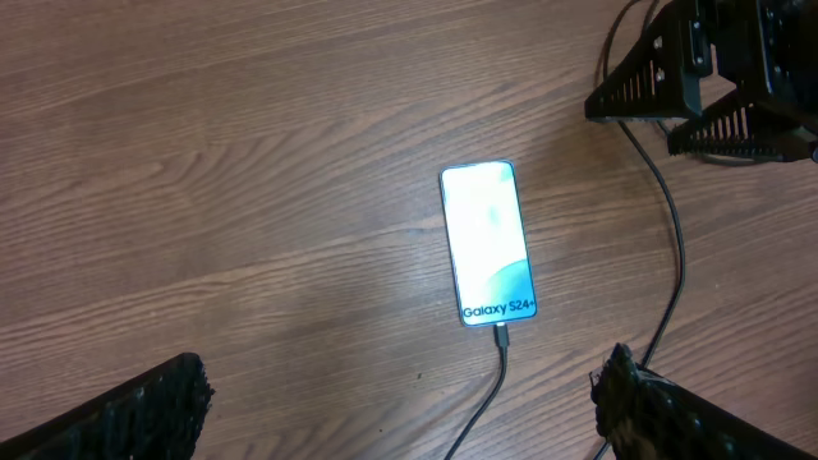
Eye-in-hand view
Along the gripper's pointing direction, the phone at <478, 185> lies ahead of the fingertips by 32.2 cm.
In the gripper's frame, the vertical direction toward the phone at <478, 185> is down.
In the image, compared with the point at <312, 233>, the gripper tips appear lower.
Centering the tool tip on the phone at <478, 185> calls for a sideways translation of 6.8 cm right.
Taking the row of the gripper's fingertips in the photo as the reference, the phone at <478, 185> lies above it.
